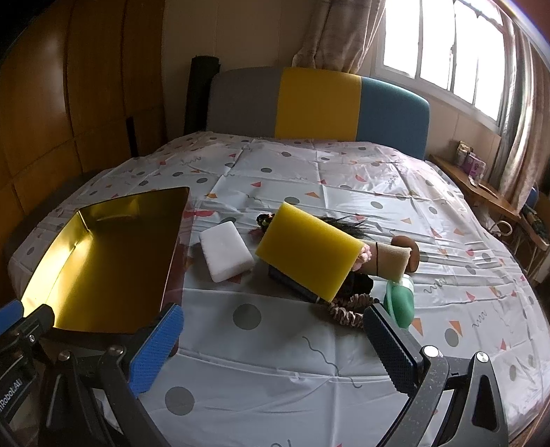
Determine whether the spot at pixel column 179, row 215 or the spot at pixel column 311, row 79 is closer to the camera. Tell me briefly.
Should be the spot at pixel column 179, row 215.
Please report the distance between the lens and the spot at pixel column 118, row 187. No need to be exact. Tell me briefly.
The spot at pixel column 118, row 187 sits about 19 in away.
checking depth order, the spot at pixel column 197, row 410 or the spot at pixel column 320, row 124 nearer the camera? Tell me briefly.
That would be the spot at pixel column 197, row 410.
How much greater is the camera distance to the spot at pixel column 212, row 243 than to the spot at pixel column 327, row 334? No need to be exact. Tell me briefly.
Something like 3 in.
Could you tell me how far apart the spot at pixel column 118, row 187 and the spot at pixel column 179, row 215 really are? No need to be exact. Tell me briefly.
My estimate is 12 in.
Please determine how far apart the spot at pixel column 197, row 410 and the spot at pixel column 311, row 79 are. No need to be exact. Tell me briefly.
My estimate is 44 in.
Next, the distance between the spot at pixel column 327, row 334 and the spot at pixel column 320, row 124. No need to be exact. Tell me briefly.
They're about 36 in apart.
